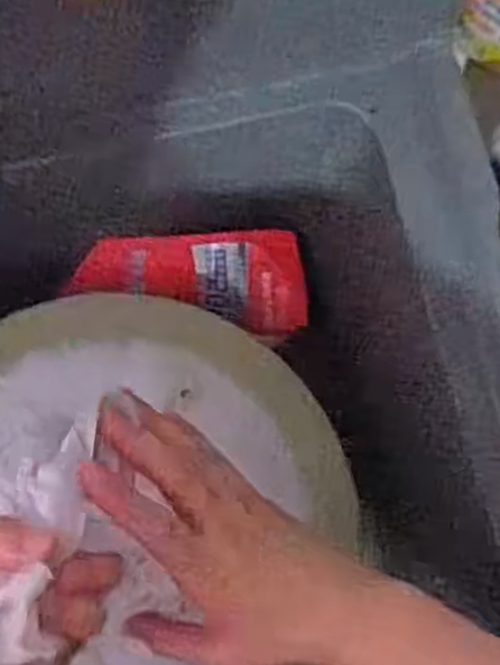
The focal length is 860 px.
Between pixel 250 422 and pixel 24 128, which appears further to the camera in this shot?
pixel 250 422

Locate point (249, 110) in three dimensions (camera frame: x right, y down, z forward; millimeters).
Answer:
(-1, -153, 605)

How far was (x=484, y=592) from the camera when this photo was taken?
1.823ft

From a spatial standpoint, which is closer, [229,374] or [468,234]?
[468,234]

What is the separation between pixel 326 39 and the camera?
0.566 meters

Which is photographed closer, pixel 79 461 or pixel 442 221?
pixel 79 461

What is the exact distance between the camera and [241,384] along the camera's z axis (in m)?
0.671

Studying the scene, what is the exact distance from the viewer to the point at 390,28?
1.851 feet

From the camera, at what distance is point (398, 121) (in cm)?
59.6

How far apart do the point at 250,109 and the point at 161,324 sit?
0.174 meters

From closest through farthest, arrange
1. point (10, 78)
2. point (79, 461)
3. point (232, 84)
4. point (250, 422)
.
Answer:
point (79, 461) → point (10, 78) → point (232, 84) → point (250, 422)

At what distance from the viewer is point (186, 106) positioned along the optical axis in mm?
596

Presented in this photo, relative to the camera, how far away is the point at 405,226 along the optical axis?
603 mm

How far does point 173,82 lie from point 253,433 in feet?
0.877

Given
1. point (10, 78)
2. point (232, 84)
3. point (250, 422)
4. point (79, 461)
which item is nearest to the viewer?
point (79, 461)

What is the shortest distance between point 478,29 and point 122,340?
0.329 meters

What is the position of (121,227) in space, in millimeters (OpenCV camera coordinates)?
(-98, -80, 653)

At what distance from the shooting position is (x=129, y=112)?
58.7cm

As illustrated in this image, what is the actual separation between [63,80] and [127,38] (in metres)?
0.049

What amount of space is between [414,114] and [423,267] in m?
0.101

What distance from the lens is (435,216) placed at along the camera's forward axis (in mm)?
590

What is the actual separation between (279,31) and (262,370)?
246mm

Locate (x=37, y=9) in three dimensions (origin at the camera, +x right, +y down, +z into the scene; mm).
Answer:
(-127, -193, 509)
